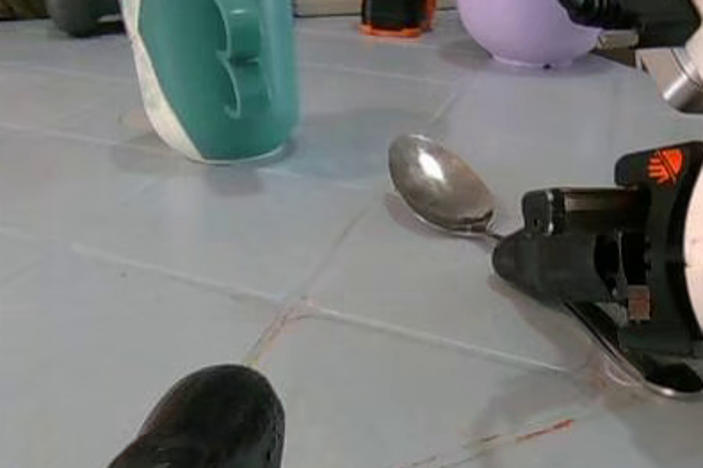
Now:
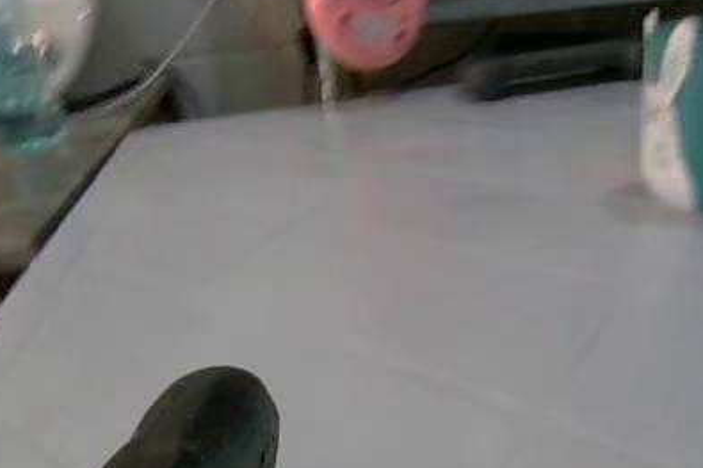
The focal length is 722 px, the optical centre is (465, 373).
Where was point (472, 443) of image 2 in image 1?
out of view
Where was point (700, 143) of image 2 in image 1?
[176, 79]
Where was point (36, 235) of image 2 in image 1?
out of view
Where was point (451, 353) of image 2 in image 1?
out of view
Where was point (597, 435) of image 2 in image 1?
out of view
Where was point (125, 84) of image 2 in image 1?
out of view
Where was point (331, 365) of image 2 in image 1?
out of view
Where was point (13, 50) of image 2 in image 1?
out of view
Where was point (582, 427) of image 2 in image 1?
out of view
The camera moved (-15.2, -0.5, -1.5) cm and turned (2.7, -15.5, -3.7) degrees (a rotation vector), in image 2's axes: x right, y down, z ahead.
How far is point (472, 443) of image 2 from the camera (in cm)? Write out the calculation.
Match in image 1: out of view, so can't triangulate
Estimated depth ≈ 24.3 cm
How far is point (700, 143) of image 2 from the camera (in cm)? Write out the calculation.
Match in image 1: (176, 79)
Lens distortion: small
With the camera's turn undone = (176, 79) rotated by (-2.7, 15.5, 3.7) degrees = (405, 124)
Disparity in x = 405 − 700 = -295 px
Pixels from centre = 405 − 465 = -60 px
Depth = (focal length × move right − pixels from centre × move ahead) ÷ disparity = (722 × (-15.2) − (-60) × (-1.5)) ÷ (-295) = (-10974.4 − 90) ÷ (-295) = -11064.4 ÷ (-295) = 37.5 cm
